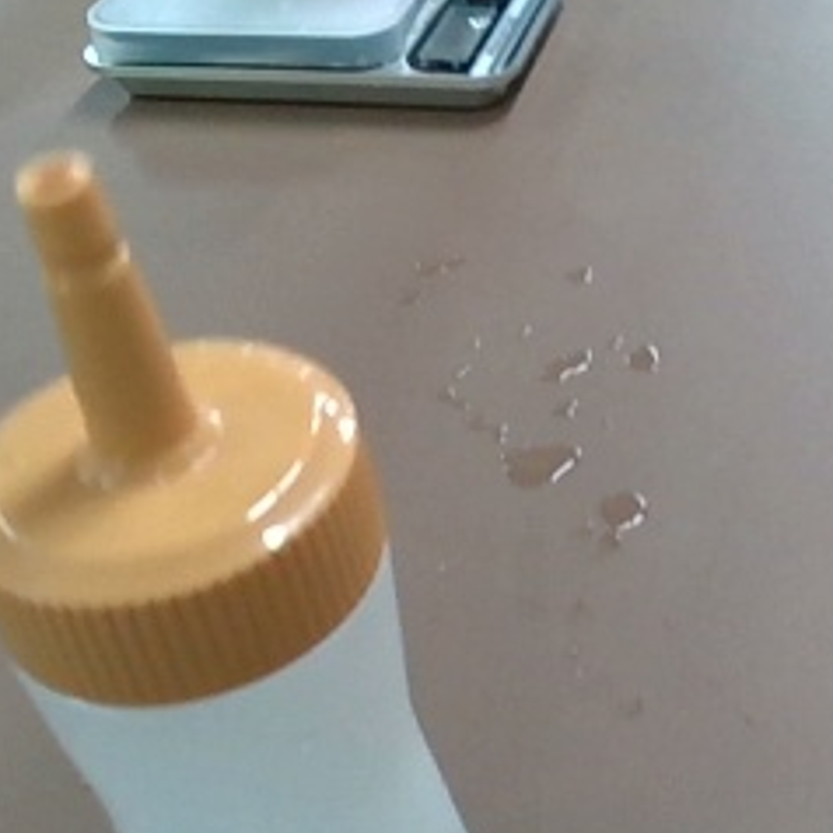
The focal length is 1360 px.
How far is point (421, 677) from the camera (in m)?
0.35
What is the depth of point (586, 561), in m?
0.38
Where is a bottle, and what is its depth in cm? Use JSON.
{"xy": [169, 519], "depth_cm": 16.0}
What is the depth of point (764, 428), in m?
0.42
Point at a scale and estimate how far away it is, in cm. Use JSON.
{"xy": [222, 15], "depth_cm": 59.2}
